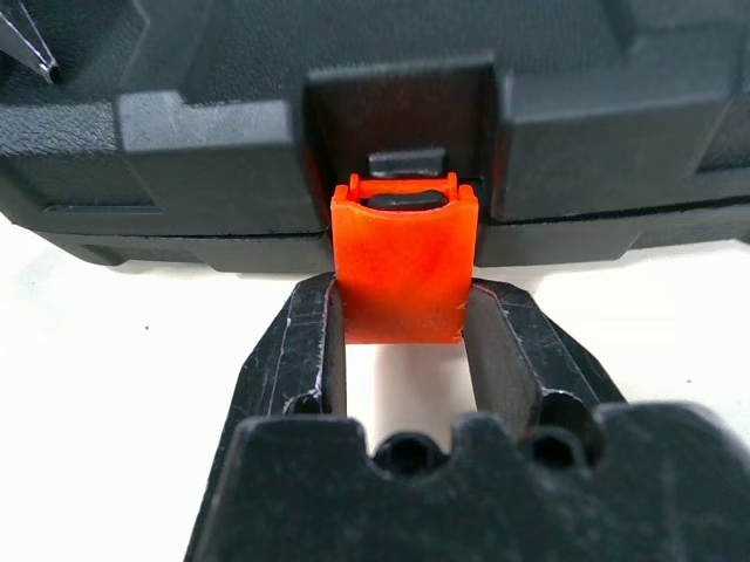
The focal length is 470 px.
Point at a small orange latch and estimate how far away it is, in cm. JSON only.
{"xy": [404, 262], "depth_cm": 9.4}
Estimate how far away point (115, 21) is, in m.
0.101
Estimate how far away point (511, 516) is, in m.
0.048
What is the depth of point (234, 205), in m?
0.096
